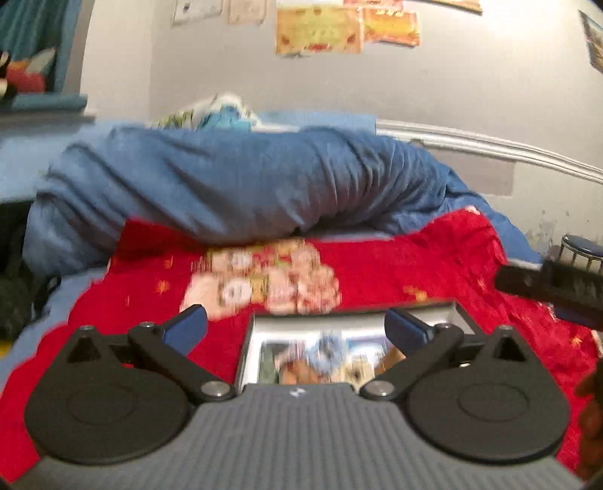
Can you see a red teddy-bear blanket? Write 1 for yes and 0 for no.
1

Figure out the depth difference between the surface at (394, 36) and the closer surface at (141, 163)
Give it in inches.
Approx. 15.6 inches

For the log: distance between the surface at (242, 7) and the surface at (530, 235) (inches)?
Approx. 72.8 inches

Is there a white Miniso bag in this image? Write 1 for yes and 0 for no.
0

